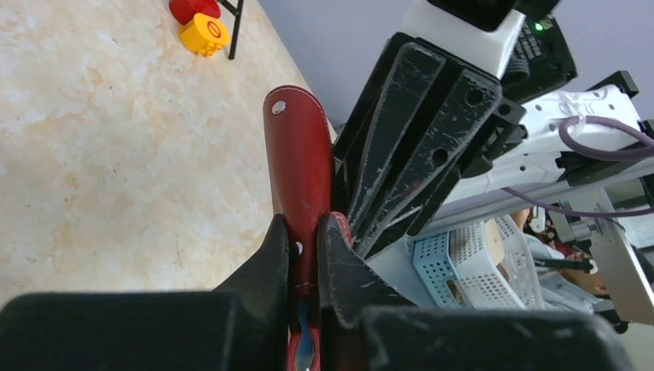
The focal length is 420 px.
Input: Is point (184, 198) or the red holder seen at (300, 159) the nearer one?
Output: The red holder seen at (300, 159)
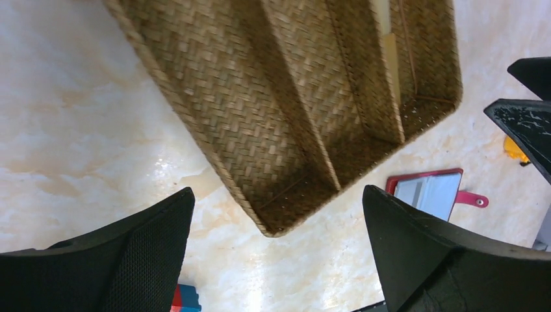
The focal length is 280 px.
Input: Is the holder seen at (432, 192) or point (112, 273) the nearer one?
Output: Point (112, 273)
